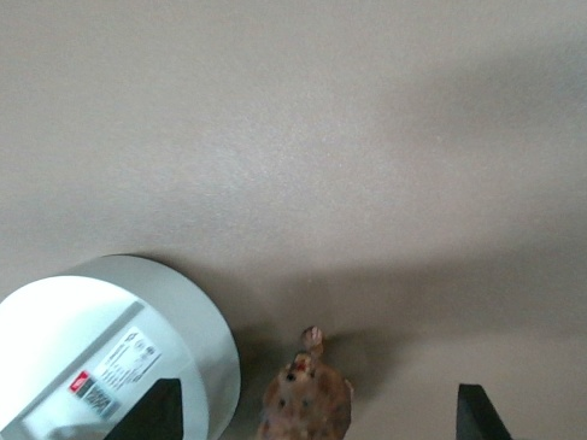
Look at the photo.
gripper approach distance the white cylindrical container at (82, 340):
5 cm
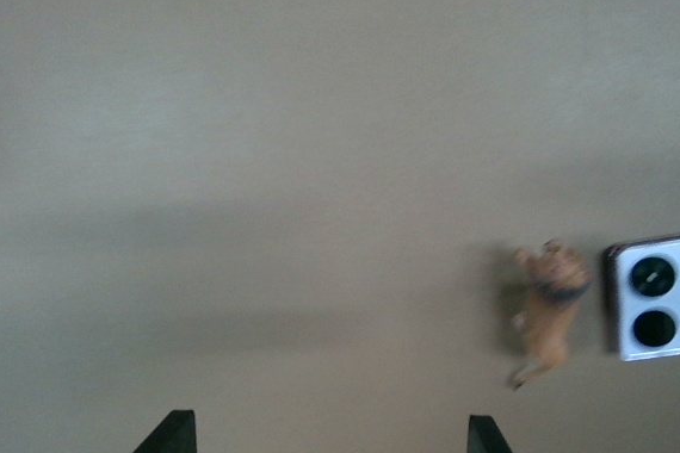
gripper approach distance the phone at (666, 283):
16 cm
